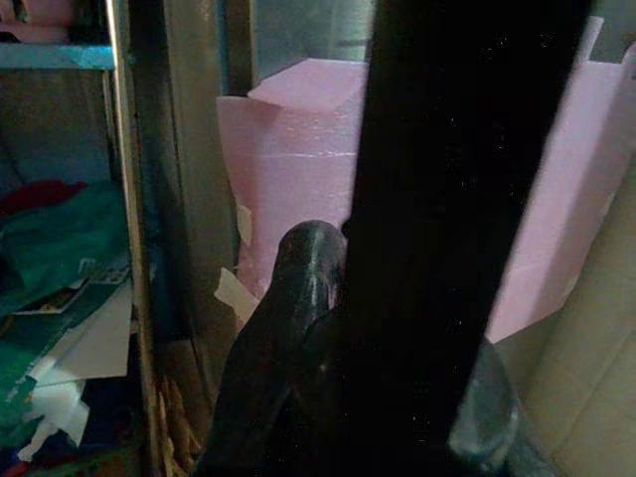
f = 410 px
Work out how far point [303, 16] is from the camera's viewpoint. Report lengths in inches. 10.5 in.
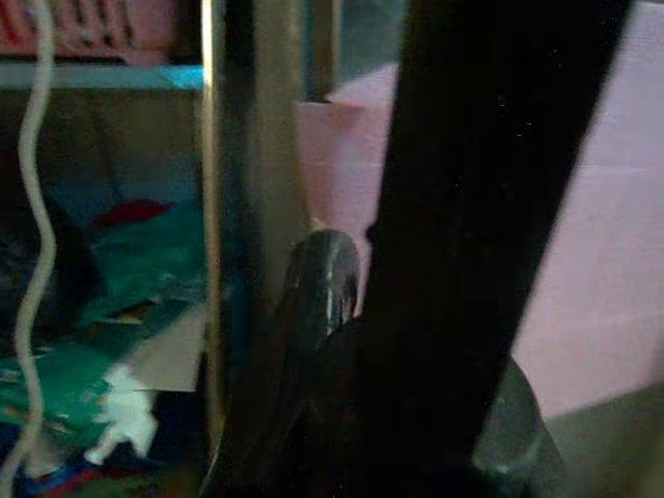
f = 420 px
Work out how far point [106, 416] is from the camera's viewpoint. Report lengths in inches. 19.0 in.
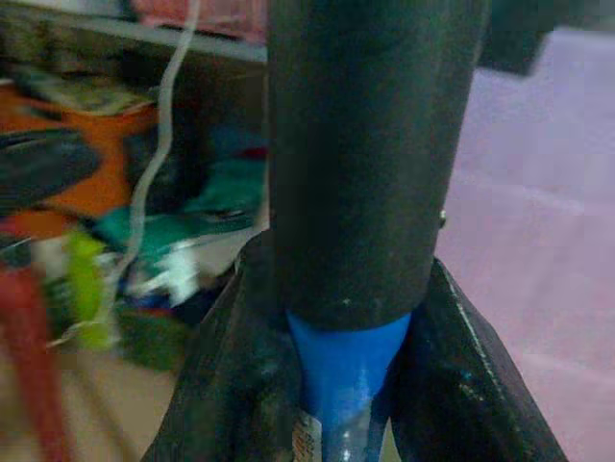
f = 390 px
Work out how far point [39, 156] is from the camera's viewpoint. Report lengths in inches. 7.6 in.
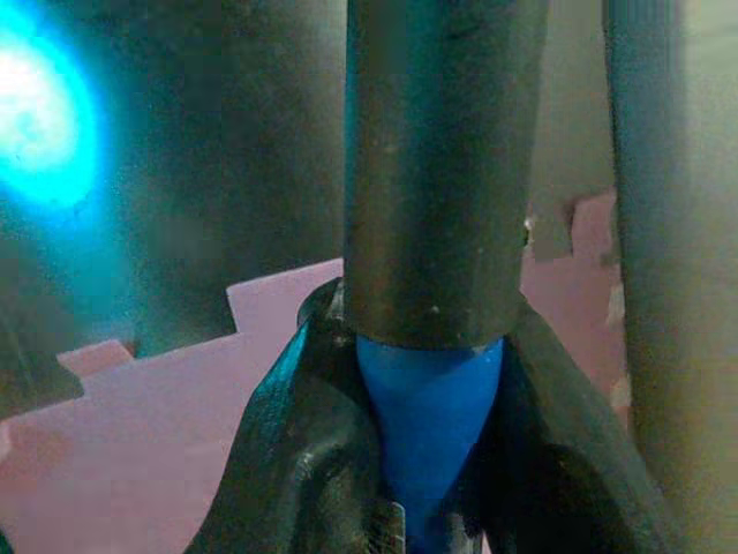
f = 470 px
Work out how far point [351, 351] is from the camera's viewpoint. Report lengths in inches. 2.5 in.
